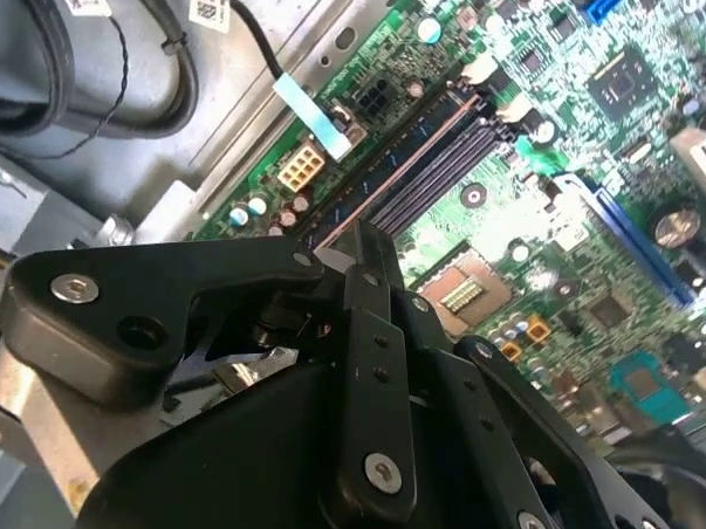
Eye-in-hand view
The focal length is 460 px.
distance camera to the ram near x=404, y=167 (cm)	16
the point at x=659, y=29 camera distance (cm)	17
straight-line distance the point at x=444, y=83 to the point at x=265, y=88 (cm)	7
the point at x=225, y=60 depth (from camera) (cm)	19
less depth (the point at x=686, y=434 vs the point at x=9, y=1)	point at x=9, y=1
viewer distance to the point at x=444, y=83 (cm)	18
